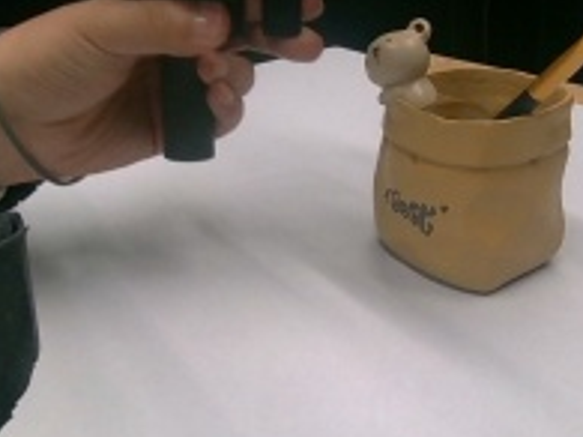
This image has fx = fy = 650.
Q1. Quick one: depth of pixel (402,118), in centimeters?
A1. 26.4 cm

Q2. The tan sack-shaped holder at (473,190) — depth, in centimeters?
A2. 25.3 cm

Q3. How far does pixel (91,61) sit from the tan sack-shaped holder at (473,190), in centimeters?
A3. 15.8 cm

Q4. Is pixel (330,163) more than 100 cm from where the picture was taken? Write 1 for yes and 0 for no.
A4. 0

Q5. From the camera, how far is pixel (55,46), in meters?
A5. 0.250 m

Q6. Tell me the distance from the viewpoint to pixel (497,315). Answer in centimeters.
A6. 25.9 cm

